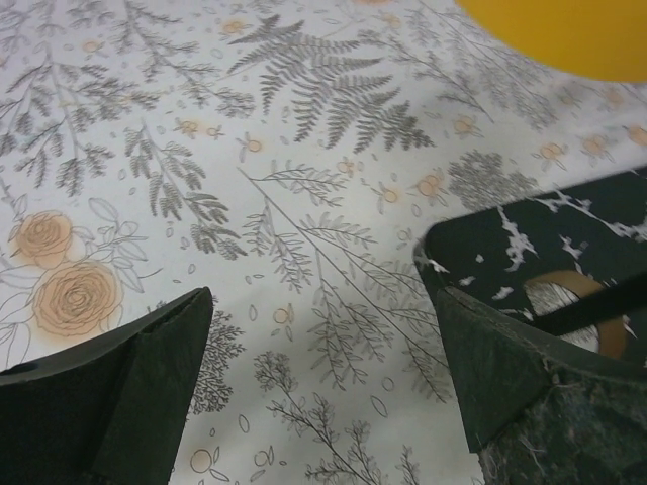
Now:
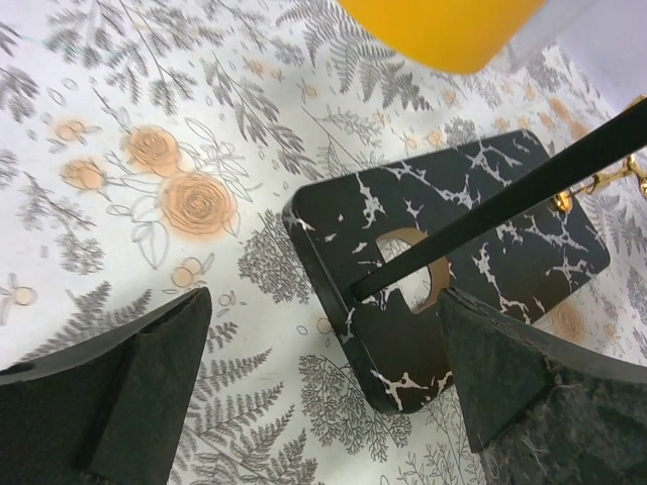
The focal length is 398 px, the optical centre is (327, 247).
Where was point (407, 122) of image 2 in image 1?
[389, 167]
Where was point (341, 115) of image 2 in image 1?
[289, 171]
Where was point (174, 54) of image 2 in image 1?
[97, 127]
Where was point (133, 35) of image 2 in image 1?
[58, 115]
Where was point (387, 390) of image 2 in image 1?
out of view
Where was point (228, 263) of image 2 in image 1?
hidden
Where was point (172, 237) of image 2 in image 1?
[34, 341]
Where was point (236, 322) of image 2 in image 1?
hidden
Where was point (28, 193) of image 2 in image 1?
out of view
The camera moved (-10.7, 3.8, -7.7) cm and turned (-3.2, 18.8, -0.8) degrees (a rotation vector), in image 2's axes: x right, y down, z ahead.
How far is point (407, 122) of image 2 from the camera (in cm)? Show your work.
Same point in image 1: (389, 167)
Lens distortion: small
With the camera's turn undone = (389, 167) rotated by (3.2, -18.8, 0.8) degrees = (258, 143)
Parallax in x = 258 - 407 = -149 px
Pixels from centre = 258 - 327 = -69 px
Depth = (focal length × move right - pixels from centre × move ahead) / parallax = (398 × (-10.7) - (-69) × (-7.7)) / (-149) = (-4258.6 - 531.3) / (-149) = -4789.9 / (-149) = 32.1 cm
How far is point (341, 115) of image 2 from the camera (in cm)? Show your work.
Same point in image 1: (289, 171)
Lens distortion: small
With the camera's turn undone = (289, 171) rotated by (3.2, -18.8, 0.8) degrees = (148, 138)
Parallax in x = 148 - 341 = -193 px
Pixels from centre = 148 - 327 = -179 px
Depth = (focal length × move right - pixels from centre × move ahead) / parallax = (398 × (-10.7) - (-179) × (-7.7)) / (-193) = (-4258.6 - 1378.3) / (-193) = -5636.9 / (-193) = 29.2 cm
